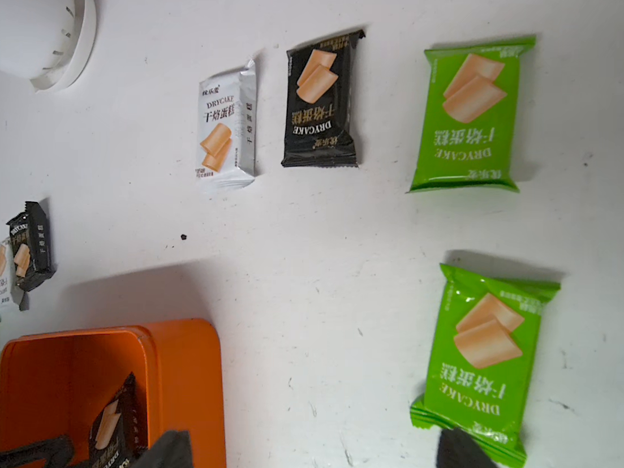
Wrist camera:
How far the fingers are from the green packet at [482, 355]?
4.6 inches
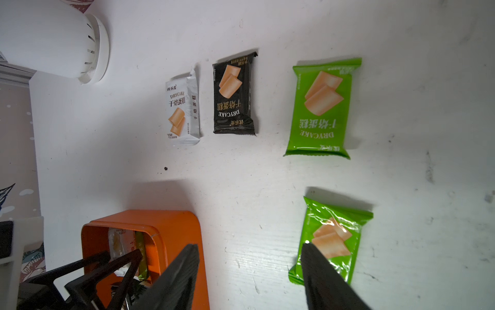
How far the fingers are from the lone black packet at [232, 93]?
5.6 inches
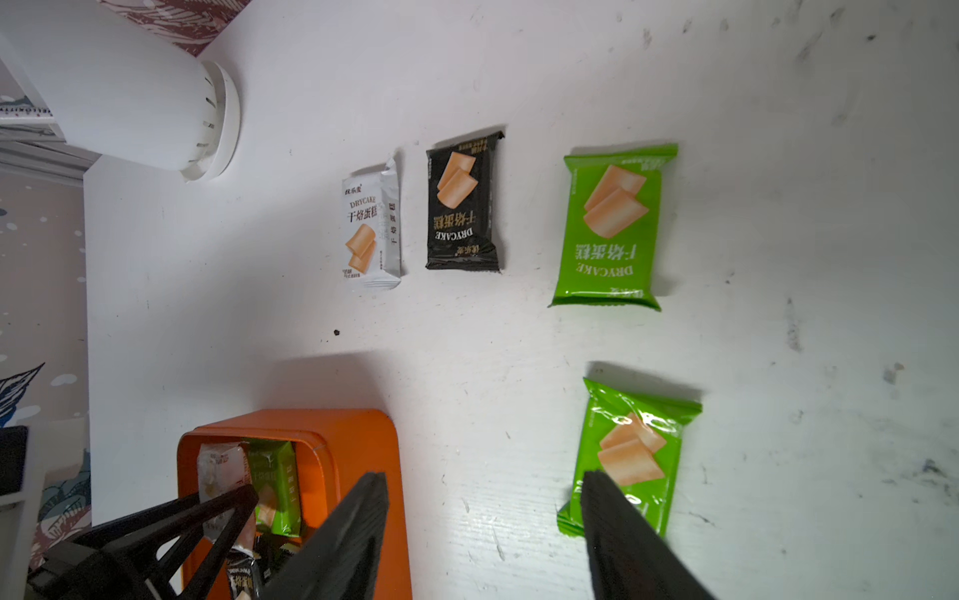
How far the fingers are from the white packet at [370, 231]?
7.5 inches
